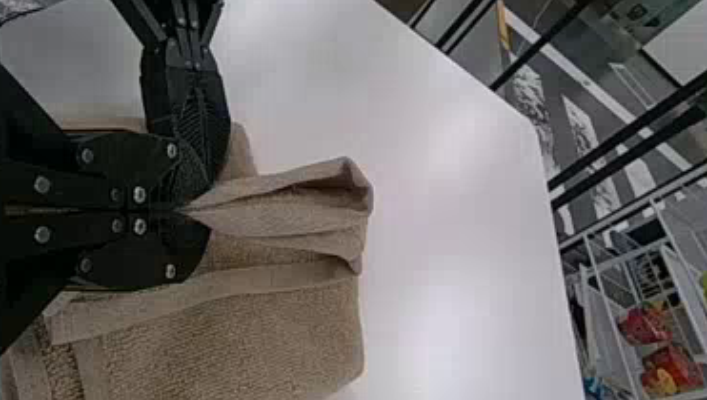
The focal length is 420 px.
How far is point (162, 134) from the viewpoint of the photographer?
10.53 inches

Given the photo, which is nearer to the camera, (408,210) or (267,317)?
(267,317)

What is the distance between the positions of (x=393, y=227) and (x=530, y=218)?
25.8cm

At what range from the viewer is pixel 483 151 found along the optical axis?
0.594 meters

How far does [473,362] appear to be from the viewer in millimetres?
355

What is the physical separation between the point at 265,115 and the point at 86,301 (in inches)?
9.15

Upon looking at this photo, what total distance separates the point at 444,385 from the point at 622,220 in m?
1.772

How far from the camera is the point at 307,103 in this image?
434mm

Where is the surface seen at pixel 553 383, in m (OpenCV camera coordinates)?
(0.194, 0.178, 0.396)

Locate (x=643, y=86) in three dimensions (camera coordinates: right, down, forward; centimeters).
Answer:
(497.4, -194.8, 711.5)

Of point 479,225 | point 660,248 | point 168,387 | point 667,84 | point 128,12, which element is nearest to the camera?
point 168,387

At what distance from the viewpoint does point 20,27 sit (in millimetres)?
299

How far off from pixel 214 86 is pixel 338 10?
0.363 metres

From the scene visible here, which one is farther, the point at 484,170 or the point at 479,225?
the point at 484,170

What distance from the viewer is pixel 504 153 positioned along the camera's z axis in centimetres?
63.2

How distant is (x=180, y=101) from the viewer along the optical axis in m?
0.269

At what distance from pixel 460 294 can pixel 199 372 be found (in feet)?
0.830

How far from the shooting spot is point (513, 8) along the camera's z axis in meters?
4.892

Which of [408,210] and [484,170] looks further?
[484,170]

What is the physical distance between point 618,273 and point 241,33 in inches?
87.52

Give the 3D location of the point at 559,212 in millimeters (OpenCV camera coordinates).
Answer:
(1340, 81, 2693)

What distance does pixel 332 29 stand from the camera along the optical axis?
21.84 inches

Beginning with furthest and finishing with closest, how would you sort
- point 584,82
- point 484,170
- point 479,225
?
point 584,82 → point 484,170 → point 479,225
